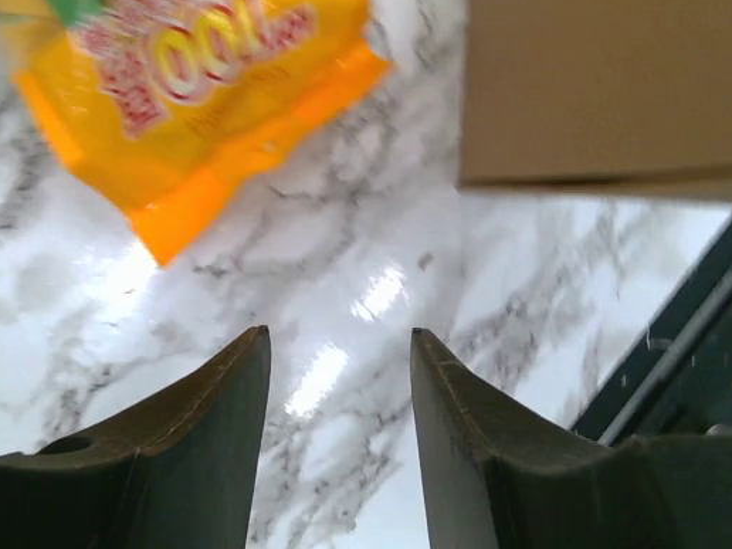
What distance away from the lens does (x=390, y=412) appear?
0.298m

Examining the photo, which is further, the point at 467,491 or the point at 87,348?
the point at 87,348

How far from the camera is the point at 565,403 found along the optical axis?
1.045 ft

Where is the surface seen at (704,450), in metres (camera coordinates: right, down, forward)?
(0.020, 0.011, 0.033)

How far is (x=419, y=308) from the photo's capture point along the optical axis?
11.54 inches

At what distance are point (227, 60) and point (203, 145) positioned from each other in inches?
1.44

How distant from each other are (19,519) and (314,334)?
238mm

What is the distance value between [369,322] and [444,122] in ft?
0.358

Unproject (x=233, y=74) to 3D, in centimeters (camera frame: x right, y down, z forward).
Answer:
(-4.8, -7.3, 20.1)

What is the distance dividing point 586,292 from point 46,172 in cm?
28.2

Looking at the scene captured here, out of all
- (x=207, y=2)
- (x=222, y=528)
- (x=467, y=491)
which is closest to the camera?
(x=467, y=491)

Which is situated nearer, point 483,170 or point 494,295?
point 483,170

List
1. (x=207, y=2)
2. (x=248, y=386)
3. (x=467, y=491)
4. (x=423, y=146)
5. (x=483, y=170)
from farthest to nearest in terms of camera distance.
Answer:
(x=423, y=146) → (x=483, y=170) → (x=207, y=2) → (x=248, y=386) → (x=467, y=491)

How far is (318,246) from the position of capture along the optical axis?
10.96 inches

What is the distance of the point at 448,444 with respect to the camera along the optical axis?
8.5 centimetres

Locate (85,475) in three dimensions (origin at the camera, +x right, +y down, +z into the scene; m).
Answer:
(-0.026, 0.019, 0.051)

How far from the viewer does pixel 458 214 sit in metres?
0.290

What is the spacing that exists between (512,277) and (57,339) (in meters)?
0.231

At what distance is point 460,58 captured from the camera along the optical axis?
0.278 meters

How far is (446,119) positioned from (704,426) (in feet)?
0.779

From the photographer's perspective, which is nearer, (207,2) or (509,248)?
(207,2)

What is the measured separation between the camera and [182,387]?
10.1 centimetres

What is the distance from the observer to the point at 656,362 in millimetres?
326
